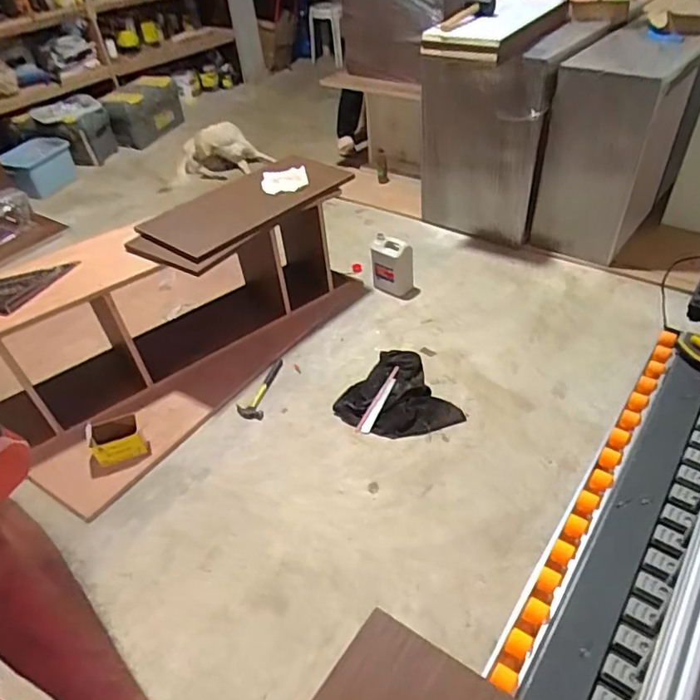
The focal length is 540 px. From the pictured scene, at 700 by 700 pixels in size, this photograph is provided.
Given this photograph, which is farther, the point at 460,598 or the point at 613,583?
the point at 460,598

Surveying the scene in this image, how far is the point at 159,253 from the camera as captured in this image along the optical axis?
1792 millimetres

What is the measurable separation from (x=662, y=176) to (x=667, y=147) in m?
0.123

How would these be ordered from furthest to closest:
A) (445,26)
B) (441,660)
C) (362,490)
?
1. (445,26)
2. (362,490)
3. (441,660)

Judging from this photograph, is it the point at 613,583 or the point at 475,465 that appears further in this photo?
the point at 475,465

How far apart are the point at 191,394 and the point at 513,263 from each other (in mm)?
1471

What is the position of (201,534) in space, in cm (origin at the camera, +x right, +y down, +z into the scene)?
(-43.3, 54.7, 156.9)

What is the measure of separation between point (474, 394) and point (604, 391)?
1.525ft

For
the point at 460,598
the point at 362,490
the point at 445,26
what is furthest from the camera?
the point at 445,26

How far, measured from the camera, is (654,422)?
77.9 centimetres

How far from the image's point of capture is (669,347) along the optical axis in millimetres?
888

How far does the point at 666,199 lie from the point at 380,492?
1997 millimetres

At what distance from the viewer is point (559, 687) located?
1.740 ft

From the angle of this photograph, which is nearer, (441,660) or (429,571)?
(441,660)

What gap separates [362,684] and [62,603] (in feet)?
0.975

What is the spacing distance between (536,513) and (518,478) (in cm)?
12.1

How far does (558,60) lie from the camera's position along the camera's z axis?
192.0 centimetres

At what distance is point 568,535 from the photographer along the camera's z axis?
66.1cm

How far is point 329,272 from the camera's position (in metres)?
2.440

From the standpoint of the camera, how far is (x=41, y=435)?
5.930ft

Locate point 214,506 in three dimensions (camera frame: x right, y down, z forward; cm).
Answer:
(-40.8, 48.4, 163.4)

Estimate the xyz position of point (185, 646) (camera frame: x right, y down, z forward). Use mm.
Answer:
(-418, 761, 1340)

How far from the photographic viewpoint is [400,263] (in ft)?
7.319
